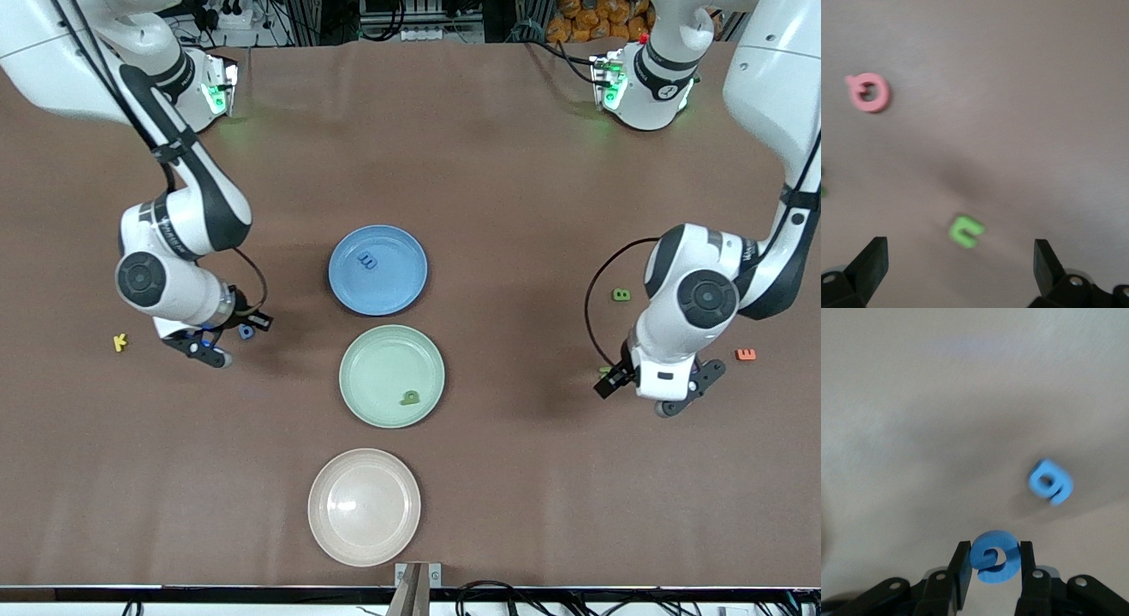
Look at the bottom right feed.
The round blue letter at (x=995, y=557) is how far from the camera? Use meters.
0.145 meters

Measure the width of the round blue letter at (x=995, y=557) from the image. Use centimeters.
3.0 centimeters

